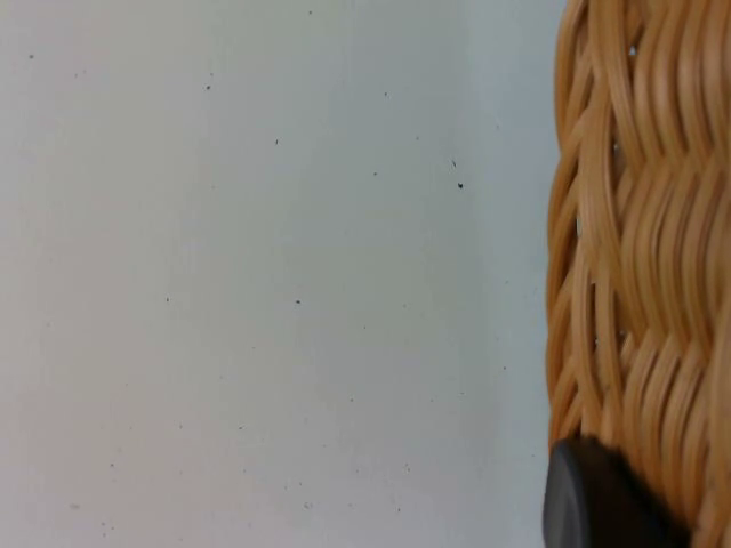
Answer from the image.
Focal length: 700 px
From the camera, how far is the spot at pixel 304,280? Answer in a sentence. It's roughly 283mm from the lens.
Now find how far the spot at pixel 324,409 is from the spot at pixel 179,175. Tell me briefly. Close to 108mm.
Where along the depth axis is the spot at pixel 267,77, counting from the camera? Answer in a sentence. The depth is 281mm.
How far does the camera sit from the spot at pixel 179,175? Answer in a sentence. It's 264mm away.
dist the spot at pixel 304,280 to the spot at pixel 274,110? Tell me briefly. Around 69mm, point to point.
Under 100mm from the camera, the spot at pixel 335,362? no
